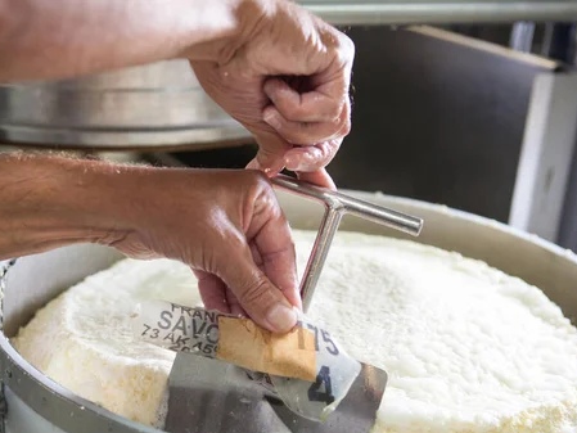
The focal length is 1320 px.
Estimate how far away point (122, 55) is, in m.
0.92
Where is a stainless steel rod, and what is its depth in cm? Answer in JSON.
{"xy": [354, 206], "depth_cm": 110.4}
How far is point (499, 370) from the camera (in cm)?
112.4
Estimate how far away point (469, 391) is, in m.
1.10
